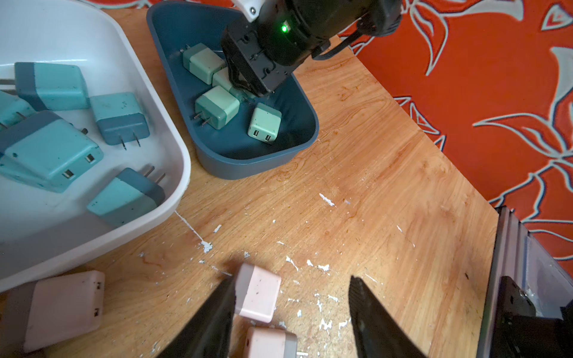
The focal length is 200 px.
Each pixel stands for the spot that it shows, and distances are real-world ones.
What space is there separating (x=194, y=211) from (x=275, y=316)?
0.455 ft

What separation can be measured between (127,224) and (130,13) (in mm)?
346

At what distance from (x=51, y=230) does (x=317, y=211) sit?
272 millimetres

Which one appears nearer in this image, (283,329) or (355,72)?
(283,329)

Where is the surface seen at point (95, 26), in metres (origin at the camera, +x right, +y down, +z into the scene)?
(-0.214, -0.151, 0.220)

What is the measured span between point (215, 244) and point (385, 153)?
354 millimetres

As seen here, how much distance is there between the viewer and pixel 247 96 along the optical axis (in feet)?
1.00

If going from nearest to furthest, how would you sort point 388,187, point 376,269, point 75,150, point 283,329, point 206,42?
point 75,150, point 283,329, point 376,269, point 206,42, point 388,187

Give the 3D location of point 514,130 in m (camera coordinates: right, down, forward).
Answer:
(0.503, -0.089, 0.447)

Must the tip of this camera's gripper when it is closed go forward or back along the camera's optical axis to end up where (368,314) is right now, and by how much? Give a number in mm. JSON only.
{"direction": "back", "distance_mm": 24}

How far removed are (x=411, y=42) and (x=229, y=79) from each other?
502 millimetres

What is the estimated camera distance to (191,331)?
0.208 feet

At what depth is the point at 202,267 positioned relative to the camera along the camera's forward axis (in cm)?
20.7

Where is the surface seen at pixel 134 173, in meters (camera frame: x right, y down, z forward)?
(-0.149, 0.001, 0.192)

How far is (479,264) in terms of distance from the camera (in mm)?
371

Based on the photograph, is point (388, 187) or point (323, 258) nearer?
point (323, 258)

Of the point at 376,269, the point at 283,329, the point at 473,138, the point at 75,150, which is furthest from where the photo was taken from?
the point at 473,138

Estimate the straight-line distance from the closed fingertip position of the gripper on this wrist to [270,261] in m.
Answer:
0.15

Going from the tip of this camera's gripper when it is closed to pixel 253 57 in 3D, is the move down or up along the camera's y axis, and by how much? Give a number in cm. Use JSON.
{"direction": "up", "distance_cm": 15.8}

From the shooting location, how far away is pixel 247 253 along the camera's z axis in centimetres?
22.9

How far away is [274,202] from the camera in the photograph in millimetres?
269

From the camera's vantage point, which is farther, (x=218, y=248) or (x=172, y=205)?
(x=218, y=248)

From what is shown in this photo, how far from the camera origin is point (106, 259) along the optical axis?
0.593 ft

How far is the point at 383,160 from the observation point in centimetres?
39.9

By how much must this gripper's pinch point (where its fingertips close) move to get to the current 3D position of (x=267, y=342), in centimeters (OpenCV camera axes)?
(-1.9, 9.0, 8.2)

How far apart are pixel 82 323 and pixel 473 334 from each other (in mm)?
465

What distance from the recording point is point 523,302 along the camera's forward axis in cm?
35.9
